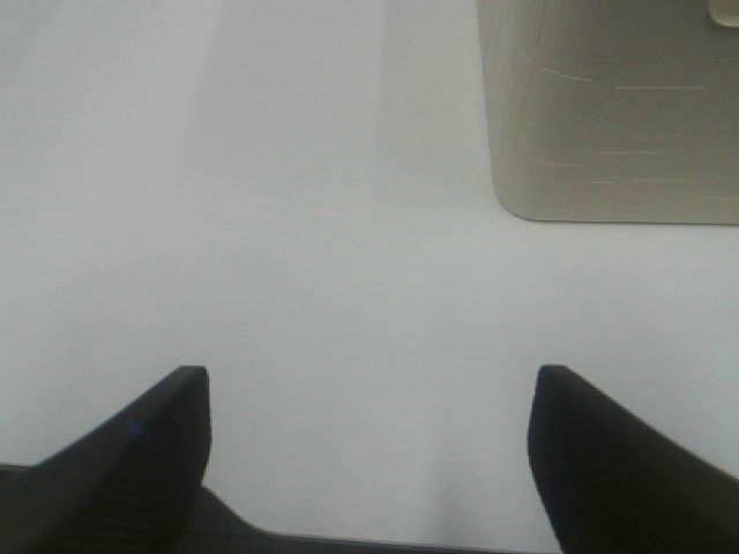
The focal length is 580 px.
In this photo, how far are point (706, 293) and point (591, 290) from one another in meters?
0.071

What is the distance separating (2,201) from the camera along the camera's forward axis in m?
0.422

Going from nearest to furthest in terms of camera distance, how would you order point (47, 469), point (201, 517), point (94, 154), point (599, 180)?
point (47, 469) → point (201, 517) → point (599, 180) → point (94, 154)

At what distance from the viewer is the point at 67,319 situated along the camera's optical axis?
368 mm

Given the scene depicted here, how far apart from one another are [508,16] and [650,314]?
0.202 m

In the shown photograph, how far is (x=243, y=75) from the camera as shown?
494 mm

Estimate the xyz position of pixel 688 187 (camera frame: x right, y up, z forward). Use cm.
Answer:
(20.1, 4.4, 36.8)

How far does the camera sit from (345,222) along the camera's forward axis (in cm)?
40.7

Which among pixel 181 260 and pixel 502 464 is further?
pixel 181 260

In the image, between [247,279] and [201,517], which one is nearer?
[201,517]

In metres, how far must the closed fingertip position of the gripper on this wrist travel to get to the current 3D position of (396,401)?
0.222

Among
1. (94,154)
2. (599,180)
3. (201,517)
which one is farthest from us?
(94,154)

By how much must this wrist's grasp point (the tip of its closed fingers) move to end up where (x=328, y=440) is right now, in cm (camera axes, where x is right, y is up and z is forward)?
(-2.3, -7.1, 20.3)

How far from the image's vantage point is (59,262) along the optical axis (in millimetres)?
392

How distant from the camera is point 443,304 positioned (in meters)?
0.370

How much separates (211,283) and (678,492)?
0.339 metres

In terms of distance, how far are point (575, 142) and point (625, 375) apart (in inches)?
5.51

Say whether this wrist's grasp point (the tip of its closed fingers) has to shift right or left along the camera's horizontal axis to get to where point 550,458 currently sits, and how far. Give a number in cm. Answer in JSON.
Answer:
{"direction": "right", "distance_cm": 3.4}

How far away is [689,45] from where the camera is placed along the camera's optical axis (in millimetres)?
279

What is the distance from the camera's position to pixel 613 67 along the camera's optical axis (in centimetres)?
29.4

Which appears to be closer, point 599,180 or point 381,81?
point 599,180

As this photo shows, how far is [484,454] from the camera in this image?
1.044ft

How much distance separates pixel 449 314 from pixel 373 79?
23.0 centimetres

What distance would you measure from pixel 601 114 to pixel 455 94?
17.6 cm

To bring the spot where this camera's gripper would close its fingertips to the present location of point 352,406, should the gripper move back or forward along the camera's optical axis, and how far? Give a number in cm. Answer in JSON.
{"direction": "forward", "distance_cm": 21.4}

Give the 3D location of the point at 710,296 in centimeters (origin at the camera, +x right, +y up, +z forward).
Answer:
(21.6, -2.5, 37.1)

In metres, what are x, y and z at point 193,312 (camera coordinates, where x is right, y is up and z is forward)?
(-0.112, -0.035, 0.369)
